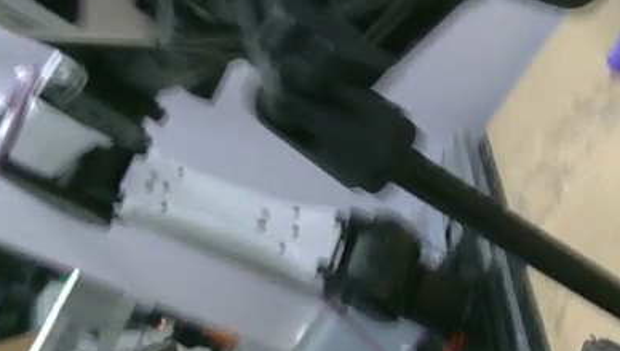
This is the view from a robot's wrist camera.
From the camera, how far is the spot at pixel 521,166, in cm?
69.3
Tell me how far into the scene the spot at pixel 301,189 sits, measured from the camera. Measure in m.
0.960
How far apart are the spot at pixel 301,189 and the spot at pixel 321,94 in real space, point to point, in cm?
79.5
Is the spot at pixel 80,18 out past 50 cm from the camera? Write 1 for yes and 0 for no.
0
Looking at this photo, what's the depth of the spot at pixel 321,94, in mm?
166
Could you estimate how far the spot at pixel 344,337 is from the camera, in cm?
95.7
